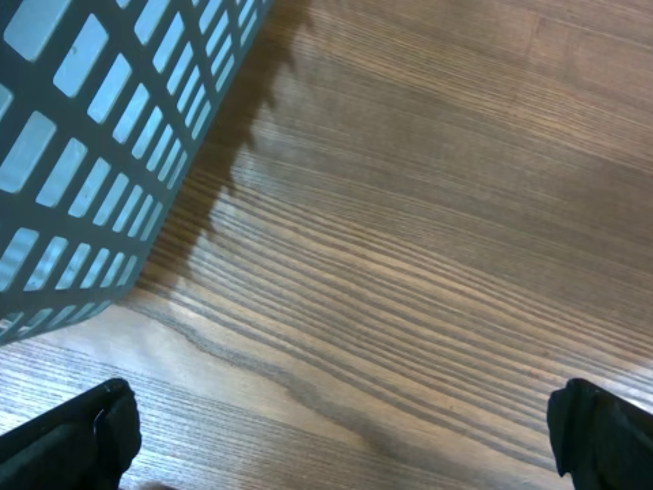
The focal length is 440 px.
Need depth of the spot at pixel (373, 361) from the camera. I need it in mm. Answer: 315
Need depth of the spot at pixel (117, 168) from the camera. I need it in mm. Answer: 215
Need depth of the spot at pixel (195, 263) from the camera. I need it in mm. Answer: 324
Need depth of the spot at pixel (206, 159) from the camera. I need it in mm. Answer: 334
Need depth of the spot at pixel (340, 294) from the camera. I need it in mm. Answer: 322
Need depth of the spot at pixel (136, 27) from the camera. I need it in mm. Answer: 175
